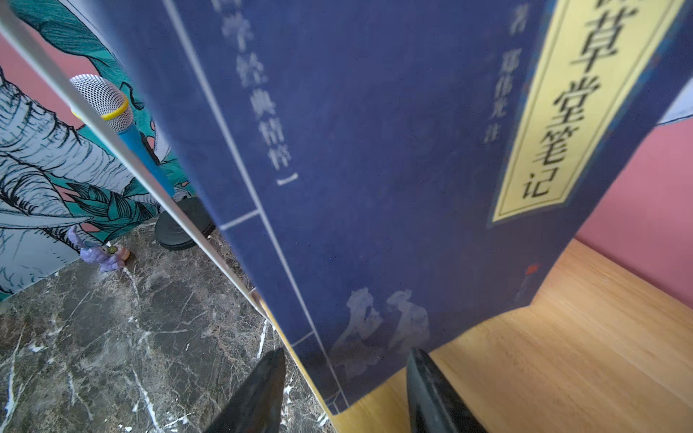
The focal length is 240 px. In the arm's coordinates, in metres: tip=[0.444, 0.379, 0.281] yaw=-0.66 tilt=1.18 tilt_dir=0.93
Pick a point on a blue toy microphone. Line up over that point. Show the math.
Blue toy microphone: at (109, 101)
Going straight down, the gripper lands at: (342, 372)
Offset right in the picture: about -0.255 m
Offset up in the picture: about 0.252 m
Picture right, in the arm's axes = (cos(yaw), sin(yaw)) = (cos(-0.66), sin(-0.66)) = (0.790, -0.613)
Picture up, in the arm's axes = (-sin(yaw), cos(yaw)) = (0.613, 0.790)
Move = offset right * picture right + offset up * picture up = -0.255 * (0.790, -0.613) + 0.252 * (0.613, 0.790) = (-0.047, 0.355) m
Target = tip + move = (0.444, 0.379) + (-0.047, 0.355) = (0.397, 0.734) m
Distance to move = sqrt((-0.047)^2 + 0.355^2) = 0.358 m
Lined up to begin with (within 0.02 m)? 0.358 >= 0.02, so no
